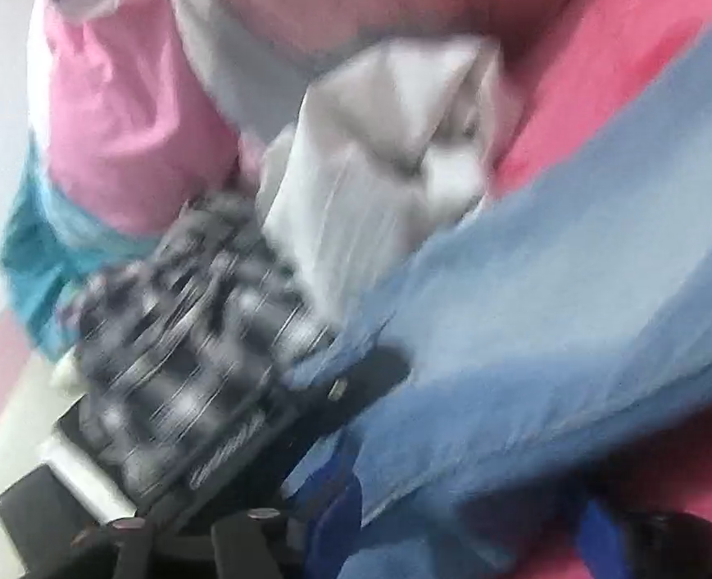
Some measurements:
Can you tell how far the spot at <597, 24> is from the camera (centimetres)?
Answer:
The depth is 30.6 centimetres.
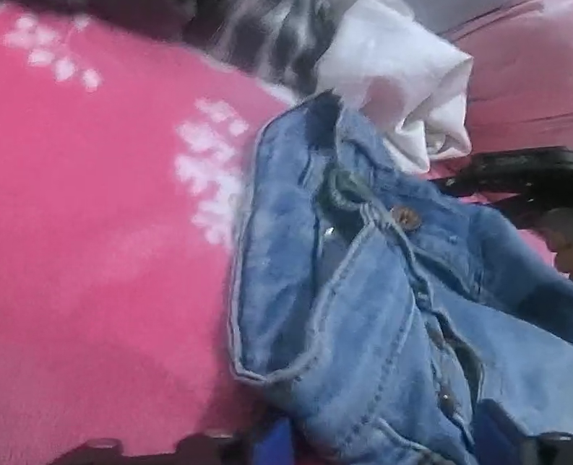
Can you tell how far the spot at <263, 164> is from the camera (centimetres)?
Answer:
The depth is 26.7 centimetres.
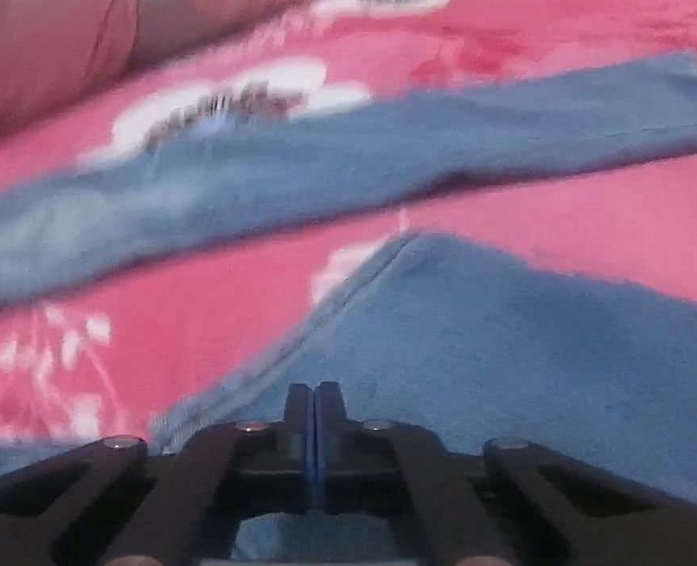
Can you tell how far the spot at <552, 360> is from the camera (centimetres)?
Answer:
The depth is 14.5 centimetres.
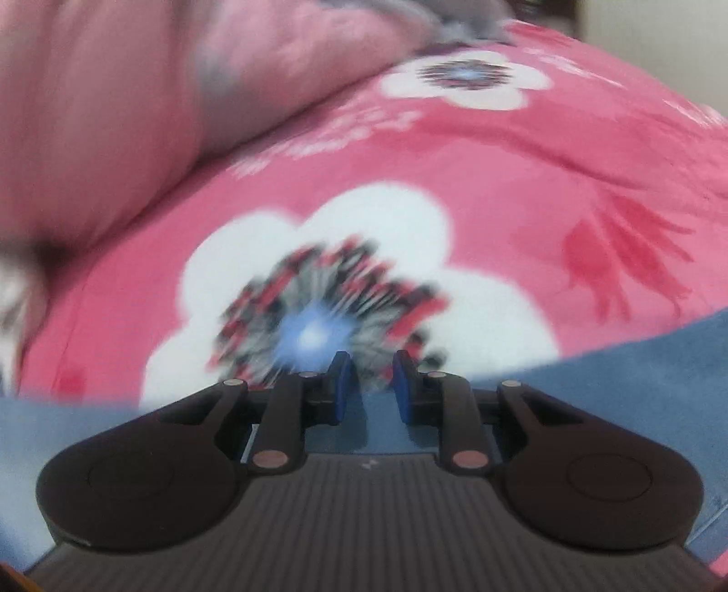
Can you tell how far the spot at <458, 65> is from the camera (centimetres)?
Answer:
The depth is 39.8 centimetres.
